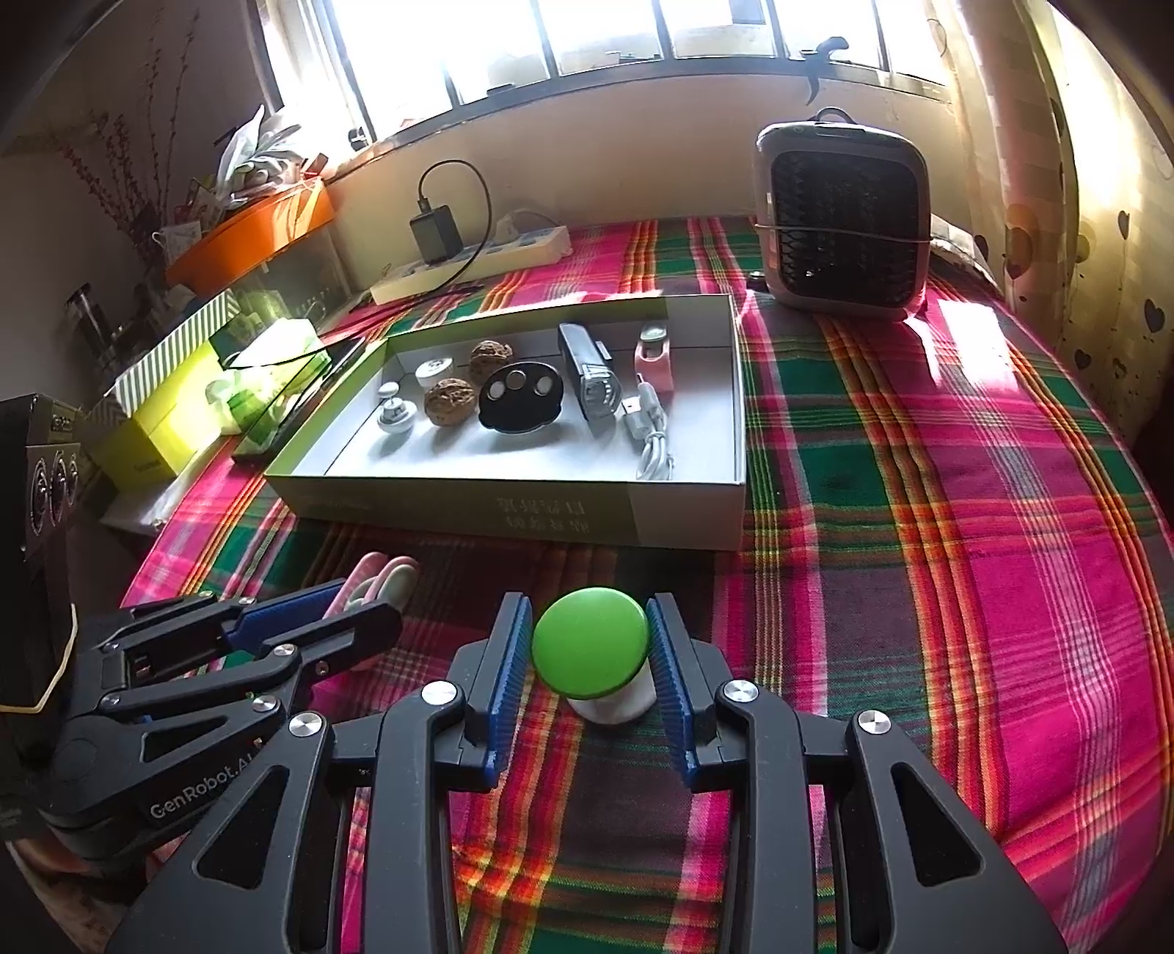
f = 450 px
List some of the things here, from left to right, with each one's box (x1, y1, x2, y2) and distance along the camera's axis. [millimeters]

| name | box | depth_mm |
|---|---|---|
| orange plastic basin | [166, 179, 334, 297] | 381 |
| shallow cardboard box | [266, 295, 745, 550] | 255 |
| white power strip | [371, 226, 572, 305] | 425 |
| white plastic knob | [379, 397, 418, 433] | 253 |
| black power adapter | [409, 197, 464, 265] | 456 |
| brown walnut | [423, 378, 478, 426] | 241 |
| brown walnut | [469, 341, 513, 387] | 255 |
| black oval object | [478, 361, 564, 434] | 231 |
| white cable | [623, 379, 673, 481] | 206 |
| pink small bottle | [635, 323, 674, 396] | 219 |
| black portable heater | [754, 109, 931, 319] | 200 |

